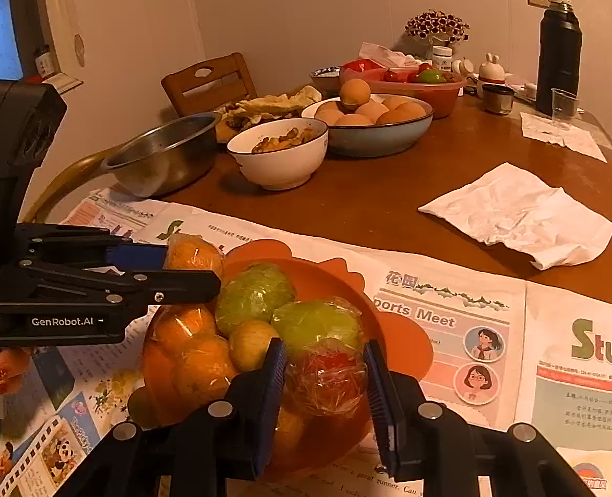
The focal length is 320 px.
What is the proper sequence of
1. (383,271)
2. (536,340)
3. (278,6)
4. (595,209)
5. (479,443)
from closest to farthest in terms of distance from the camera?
(479,443) → (536,340) → (383,271) → (595,209) → (278,6)

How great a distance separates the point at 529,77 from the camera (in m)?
0.738

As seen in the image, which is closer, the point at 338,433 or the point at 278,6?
the point at 338,433

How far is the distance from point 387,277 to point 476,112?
0.504 metres

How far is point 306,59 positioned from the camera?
3.574ft

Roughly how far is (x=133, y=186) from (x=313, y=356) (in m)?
0.378

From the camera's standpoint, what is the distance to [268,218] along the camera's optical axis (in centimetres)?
31.5

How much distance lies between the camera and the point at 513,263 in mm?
216

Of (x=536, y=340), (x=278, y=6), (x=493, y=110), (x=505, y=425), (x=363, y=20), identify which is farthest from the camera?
(x=278, y=6)

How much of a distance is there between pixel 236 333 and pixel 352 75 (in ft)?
1.932

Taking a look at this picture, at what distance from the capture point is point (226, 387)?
14.1cm

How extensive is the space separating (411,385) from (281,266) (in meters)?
0.144

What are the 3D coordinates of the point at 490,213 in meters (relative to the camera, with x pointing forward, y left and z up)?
(0.266, -0.174, 0.036)

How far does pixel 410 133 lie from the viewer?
0.362m

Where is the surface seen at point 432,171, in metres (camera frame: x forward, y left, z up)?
(0.345, -0.145, 0.091)

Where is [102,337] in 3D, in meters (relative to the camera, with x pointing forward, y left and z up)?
(0.105, 0.082, -0.033)

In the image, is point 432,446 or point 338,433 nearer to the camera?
point 432,446

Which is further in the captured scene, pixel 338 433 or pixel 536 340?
pixel 536 340

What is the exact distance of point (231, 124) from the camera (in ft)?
1.730

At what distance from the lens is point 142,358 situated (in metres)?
0.170

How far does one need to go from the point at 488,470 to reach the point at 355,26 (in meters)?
1.213

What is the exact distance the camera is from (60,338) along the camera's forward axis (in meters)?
0.093

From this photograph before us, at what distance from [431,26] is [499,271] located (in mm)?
840
